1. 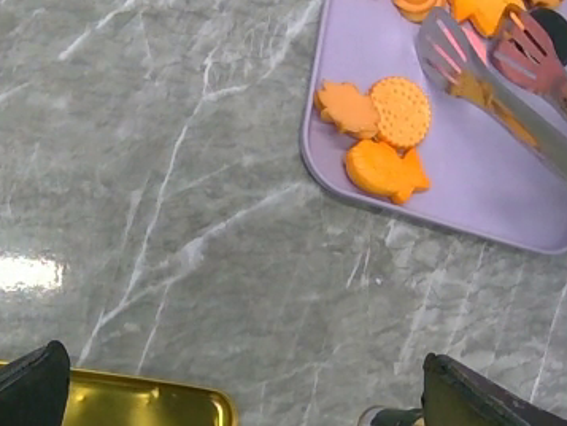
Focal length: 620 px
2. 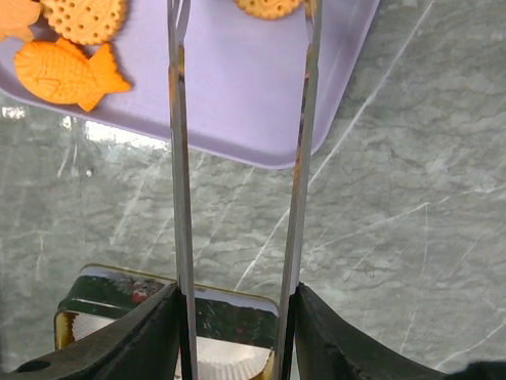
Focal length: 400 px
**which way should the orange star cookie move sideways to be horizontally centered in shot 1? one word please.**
left

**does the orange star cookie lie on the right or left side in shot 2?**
left

